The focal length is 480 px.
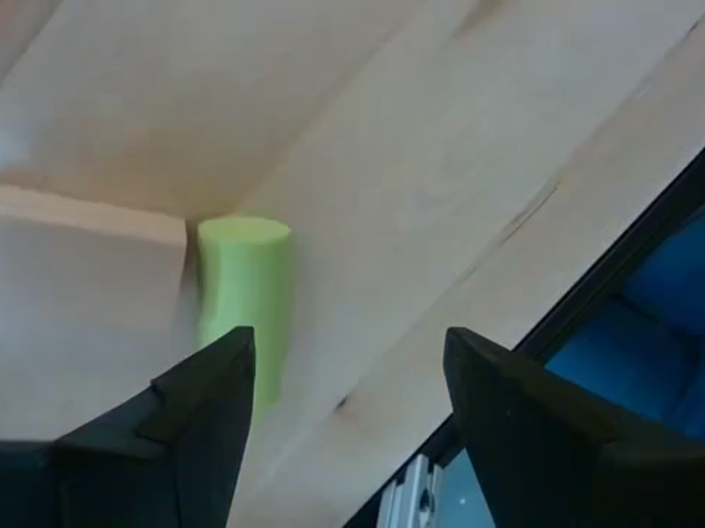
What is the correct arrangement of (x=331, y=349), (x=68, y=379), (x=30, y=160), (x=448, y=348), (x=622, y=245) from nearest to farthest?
1. (x=448, y=348)
2. (x=30, y=160)
3. (x=68, y=379)
4. (x=331, y=349)
5. (x=622, y=245)

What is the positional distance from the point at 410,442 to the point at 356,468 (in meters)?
0.030

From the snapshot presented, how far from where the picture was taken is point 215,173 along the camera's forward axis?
6.34 inches

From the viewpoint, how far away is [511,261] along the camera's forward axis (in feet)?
0.710

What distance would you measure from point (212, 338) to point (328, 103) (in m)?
0.090

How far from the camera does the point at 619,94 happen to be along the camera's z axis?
20.3 cm

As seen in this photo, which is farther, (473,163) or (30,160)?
(473,163)

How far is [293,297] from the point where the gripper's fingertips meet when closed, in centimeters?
8.2

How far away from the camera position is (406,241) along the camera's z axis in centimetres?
19.5

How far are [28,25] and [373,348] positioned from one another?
0.167 meters

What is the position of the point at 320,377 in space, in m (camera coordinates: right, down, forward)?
(-0.014, 0.049, 0.206)

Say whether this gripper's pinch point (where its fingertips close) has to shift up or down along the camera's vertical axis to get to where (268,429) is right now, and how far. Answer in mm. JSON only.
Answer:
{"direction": "down", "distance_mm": 53}

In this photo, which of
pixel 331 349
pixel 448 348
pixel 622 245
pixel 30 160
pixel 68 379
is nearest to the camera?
pixel 448 348

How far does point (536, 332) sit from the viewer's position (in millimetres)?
233

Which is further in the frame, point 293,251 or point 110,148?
point 293,251

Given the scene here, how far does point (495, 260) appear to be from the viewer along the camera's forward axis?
0.699 ft

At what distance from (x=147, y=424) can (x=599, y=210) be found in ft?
0.712

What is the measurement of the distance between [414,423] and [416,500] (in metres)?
0.038

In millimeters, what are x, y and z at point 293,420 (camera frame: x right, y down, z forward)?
(-27, 70, 209)

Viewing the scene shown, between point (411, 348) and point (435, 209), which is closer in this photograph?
point (435, 209)

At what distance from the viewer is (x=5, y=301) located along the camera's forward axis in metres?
0.128

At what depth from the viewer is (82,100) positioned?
0.459 ft

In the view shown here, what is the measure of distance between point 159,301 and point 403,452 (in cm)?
15.0

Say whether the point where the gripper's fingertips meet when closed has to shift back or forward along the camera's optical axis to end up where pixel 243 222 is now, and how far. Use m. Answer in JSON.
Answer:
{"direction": "forward", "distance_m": 0.050}

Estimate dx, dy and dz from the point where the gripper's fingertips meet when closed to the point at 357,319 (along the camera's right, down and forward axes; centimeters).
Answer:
(0.0, 0.3, 9.1)

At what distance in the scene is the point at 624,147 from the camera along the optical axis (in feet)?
0.700

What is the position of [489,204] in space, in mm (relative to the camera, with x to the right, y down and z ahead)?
(56, -25, 202)
